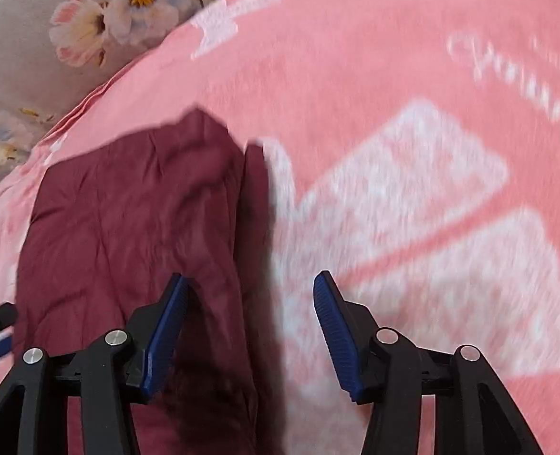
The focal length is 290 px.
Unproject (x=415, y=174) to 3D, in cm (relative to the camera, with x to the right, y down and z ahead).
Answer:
(7.6, -2.8, 15.0)

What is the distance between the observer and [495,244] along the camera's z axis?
0.365 feet

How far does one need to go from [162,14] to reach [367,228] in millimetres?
735

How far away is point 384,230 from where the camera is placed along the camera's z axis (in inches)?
5.73

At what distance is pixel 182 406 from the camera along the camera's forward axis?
0.10 metres

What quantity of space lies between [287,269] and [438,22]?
26.5 cm

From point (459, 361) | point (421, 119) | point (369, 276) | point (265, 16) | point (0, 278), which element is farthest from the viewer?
point (0, 278)

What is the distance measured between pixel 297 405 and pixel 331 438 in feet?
0.08

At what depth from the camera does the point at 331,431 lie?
108mm

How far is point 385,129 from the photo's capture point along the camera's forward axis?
175mm

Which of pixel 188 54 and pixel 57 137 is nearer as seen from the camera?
pixel 188 54

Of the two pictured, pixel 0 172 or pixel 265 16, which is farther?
pixel 0 172

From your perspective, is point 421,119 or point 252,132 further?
point 252,132

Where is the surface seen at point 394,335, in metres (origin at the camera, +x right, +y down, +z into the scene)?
(0.034, 0.032, 0.079)

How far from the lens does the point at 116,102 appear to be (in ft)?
1.78

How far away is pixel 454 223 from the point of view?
0.418ft

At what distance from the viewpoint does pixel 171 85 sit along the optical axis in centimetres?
42.1

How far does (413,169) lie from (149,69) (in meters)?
0.61

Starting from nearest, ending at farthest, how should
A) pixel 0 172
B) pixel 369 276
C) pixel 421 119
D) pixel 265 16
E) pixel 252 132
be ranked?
pixel 369 276 → pixel 421 119 → pixel 252 132 → pixel 265 16 → pixel 0 172

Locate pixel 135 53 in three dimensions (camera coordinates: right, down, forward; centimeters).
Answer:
(-36.8, -45.1, 60.1)

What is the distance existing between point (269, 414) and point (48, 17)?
816mm

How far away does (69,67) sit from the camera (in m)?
0.53

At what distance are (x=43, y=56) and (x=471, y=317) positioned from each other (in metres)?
0.88
